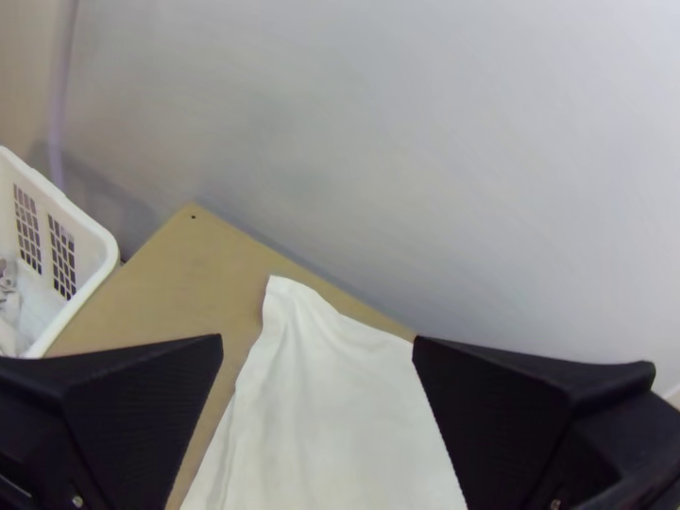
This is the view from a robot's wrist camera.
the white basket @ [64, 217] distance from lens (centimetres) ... 35
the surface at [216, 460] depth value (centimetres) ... 26
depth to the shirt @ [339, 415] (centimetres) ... 37
